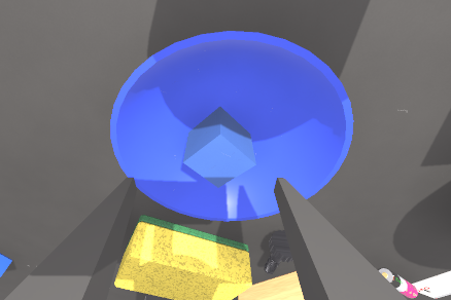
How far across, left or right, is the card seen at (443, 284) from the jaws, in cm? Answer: Right 25.7 cm.
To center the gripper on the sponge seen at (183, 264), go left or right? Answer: Left.
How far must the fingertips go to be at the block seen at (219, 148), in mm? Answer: ~20 mm.
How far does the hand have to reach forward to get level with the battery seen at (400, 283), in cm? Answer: ~3.3 cm.
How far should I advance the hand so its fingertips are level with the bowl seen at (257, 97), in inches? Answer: ~1.7 in.
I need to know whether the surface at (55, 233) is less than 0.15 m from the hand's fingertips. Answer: No.
